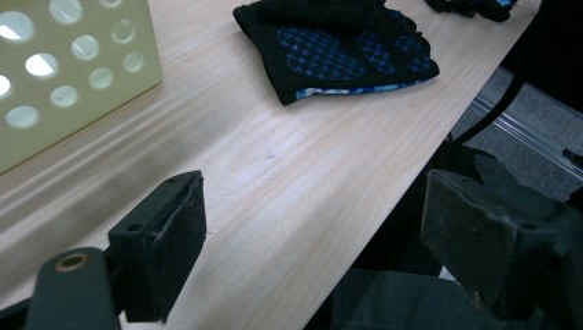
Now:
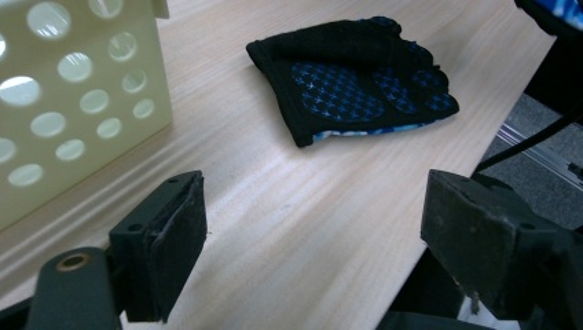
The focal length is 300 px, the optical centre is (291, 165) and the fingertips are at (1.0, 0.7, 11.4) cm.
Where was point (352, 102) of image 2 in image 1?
[334, 63]
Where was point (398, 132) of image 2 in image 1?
[379, 92]
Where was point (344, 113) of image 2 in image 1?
[326, 72]
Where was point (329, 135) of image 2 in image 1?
[312, 92]
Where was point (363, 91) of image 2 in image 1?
[346, 53]
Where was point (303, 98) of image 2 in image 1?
[287, 58]
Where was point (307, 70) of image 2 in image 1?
[291, 34]
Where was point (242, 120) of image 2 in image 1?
[229, 80]
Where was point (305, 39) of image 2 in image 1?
[290, 3]
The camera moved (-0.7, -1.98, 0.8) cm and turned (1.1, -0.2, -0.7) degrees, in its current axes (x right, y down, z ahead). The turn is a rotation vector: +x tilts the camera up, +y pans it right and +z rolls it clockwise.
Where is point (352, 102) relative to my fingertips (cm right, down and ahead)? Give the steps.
Match in image 1: (334, 63)
Lens distortion: small
With the camera's turn undone = (334, 63) rotated by (-1.1, 0.2, 0.7) degrees = (336, 70)
Shift in y = 70 - 102 = -32 px
Pixels from centre = 70 - 165 = -95 px
Depth = (focal length * move down - pixels from centre * move ahead) / shift = (300 * (-1.98) - (-95) * 0.8) / (-32) = (-594 - (-76)) / (-32) = -518 / (-32) = 16.2 cm
Right of the camera = (x - centre x) * depth / focal length = (352 - 291) * 16.2 / 300 = 3.3 cm
Down from the camera = (y - centre y) * depth / focal length = (102 - 165) * 16.2 / 300 = -3.4 cm
From the fingertips = (right, down, depth) - fingertips = (3.3, -3.4, 16.2) - (1.0, 0.7, 11.4) = (2.3, -4.1, 4.8) cm
Between the fingers? no
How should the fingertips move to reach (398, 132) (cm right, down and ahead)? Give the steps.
Match in image 1: (379, 92)
Lens distortion: small
With the camera's turn undone = (379, 92) rotated by (-1.1, 0.2, 0.7) degrees = (381, 99)
Shift in y = 99 - 132 = -33 px
Pixels from centre = 99 - 165 = -66 px
Depth = (focal length * move down - pixels from centre * move ahead) / shift = (300 * (-1.98) - (-66) * 0.8) / (-33) = (-594 - (-52.8)) / (-33) = -541.2 / (-33) = 16.4 cm
Right of the camera = (x - centre x) * depth / focal length = (398 - 291) * 16.4 / 300 = 5.8 cm
Down from the camera = (y - centre y) * depth / focal length = (132 - 165) * 16.4 / 300 = -1.8 cm
From the fingertips = (right, down, depth) - fingertips = (5.8, -1.8, 16.4) - (1.0, 0.7, 11.4) = (4.8, -2.5, 5.0) cm
Between the fingers? no
